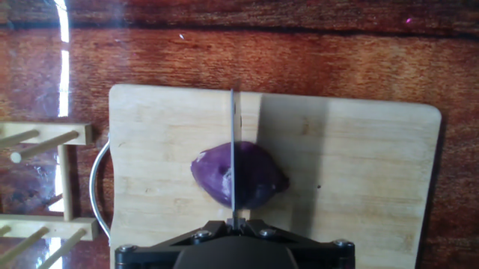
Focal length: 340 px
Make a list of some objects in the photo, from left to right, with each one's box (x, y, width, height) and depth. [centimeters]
- wooden dish rack: [0, 122, 98, 147], 36.2 cm
- wooden cutting board: [109, 84, 332, 185], 34.9 cm
- purple sweet potato: [191, 141, 98, 68], 32.4 cm

